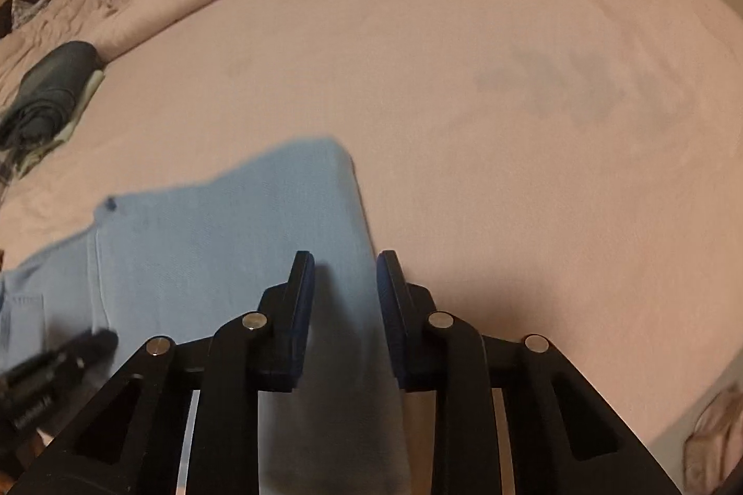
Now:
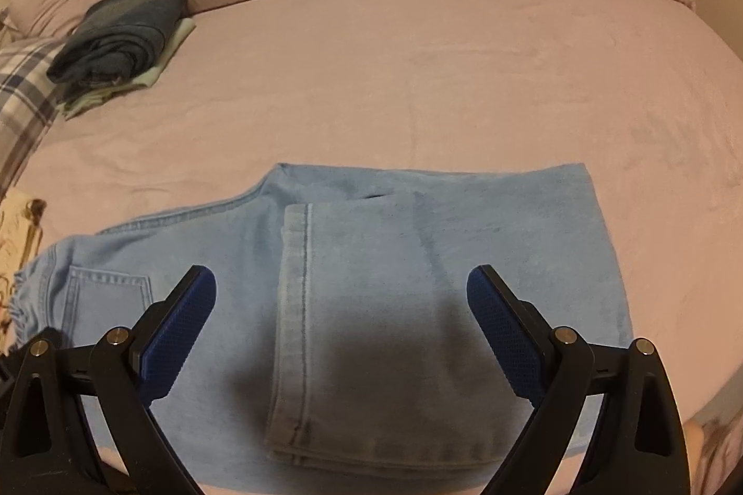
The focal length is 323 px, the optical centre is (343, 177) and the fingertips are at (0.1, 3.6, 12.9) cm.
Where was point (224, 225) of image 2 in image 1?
[76, 252]
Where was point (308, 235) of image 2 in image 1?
[97, 253]
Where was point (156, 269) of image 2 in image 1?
[46, 288]
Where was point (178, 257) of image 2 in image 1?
[55, 278]
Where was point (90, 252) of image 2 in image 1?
[13, 282]
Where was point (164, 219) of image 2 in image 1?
[47, 252]
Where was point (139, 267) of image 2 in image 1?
[38, 289]
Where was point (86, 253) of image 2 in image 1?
[11, 283]
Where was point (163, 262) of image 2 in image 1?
[48, 283]
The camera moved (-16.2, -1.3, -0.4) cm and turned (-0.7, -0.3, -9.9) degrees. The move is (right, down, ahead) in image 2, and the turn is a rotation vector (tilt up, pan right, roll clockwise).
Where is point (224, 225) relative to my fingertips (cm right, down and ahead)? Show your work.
In image 1: (76, 252)
Lens distortion: too large to triangulate
Depth by eye ≈ 21.6 cm
Right of the camera ≈ -8.4 cm
Down from the camera ≈ 3.4 cm
Offset = (right, down, depth) - fingertips = (-8.4, 3.4, 21.6) - (0.1, 3.6, 12.9) = (-8.5, -0.2, 8.7) cm
If I closed now, would that point be between the fingertips? no
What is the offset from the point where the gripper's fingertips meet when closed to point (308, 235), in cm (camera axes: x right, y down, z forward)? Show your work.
In image 1: (97, 253)
Lens distortion: too large to triangulate
Depth by eye ≈ 18.6 cm
Right of the camera = (x - centre x) * depth / focal length = (308 - 343) * 18.6 / 323 = -2.0 cm
Down from the camera = (y - centre y) * depth / focal length = (235 - 177) * 18.6 / 323 = 3.3 cm
Offset = (right, down, depth) - fingertips = (-2.0, 3.3, 18.6) - (0.1, 3.6, 12.9) = (-2.1, -0.3, 5.7) cm
If I closed now, would that point be between the fingertips? no
